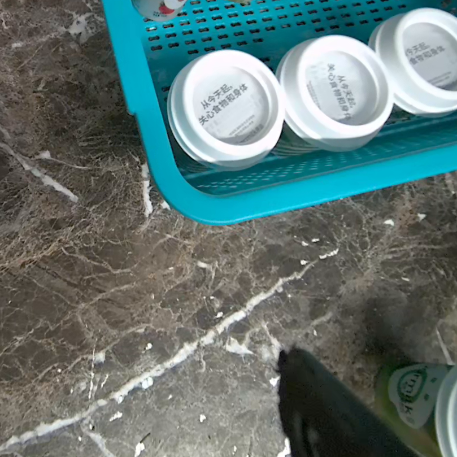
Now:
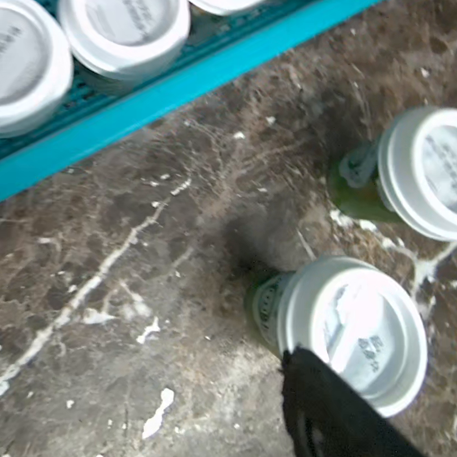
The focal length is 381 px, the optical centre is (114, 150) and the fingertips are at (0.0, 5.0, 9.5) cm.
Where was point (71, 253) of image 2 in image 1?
[223, 283]
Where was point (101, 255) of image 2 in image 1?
[249, 293]
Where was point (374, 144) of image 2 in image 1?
out of view
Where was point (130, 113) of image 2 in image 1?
[337, 184]
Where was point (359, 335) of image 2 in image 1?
out of view
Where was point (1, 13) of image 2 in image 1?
[237, 72]
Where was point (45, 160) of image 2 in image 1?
[265, 204]
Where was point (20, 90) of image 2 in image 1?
[241, 135]
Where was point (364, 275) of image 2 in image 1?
out of view
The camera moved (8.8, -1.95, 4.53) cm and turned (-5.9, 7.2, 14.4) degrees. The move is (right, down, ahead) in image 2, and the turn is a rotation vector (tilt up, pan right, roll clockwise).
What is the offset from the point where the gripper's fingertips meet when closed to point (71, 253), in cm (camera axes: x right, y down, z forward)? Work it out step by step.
In image 1: (223, 283)
Lens distortion: small
Corrected for the turn = (223, 283) rotated by (5.9, -7.2, -14.4) degrees = (194, 214)
Shift in x = 194 − 71 = 123 px
Pixels from centre = 194 − 114 = 80 px
Depth = (focal length × move right − pixels from centre × move ahead) / shift = (381 × 8.8 − 80 × 4.53) / 123 = (3352.8 − 362.4) / 123 = 2990.4 / 123 = 24.3 cm
Right of the camera ≈ -2.8 cm
Down from the camera ≈ 6.2 cm
From the fingertips = (right, down, depth) − fingertips = (-2.8, 6.2, 24.3) − (0.0, 5.0, 9.5) = (-2.8, 1.2, 14.8) cm
Between the fingers? no
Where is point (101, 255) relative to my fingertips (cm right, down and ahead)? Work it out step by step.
In image 1: (249, 293)
Lens distortion: small
Corrected for the turn = (249, 293) rotated by (5.9, -7.2, -14.4) degrees = (219, 216)
Shift in x = 219 − 101 = 118 px
Pixels from centre = 219 − 114 = 105 px
Depth = (focal length × move right − pixels from centre × move ahead) / shift = (381 × 8.8 − 105 × 4.53) / 118 = (3352.8 − 475.65) / 118 = 2877.15 / 118 = 24.4 cm
Right of the camera ≈ -0.8 cm
Down from the camera ≈ 6.3 cm
From the fingertips = (right, down, depth) − fingertips = (-0.8, 6.3, 24.4) − (0.0, 5.0, 9.5) = (-0.8, 1.3, 14.9) cm
Between the fingers? no
